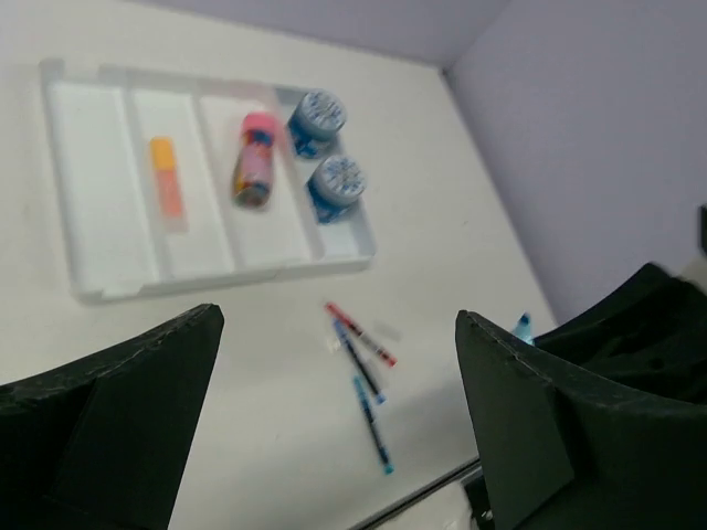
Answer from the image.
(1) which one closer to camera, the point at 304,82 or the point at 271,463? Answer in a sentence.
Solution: Between the point at 304,82 and the point at 271,463, the one closer to the camera is the point at 271,463.
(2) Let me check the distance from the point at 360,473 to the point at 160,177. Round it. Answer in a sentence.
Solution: The point at 360,473 and the point at 160,177 sit about 0.39 meters from each other.
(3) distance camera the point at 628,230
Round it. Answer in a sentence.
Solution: The depth of the point at 628,230 is 0.69 meters.
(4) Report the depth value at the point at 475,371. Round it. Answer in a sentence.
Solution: The camera sees the point at 475,371 at a depth of 0.13 meters.
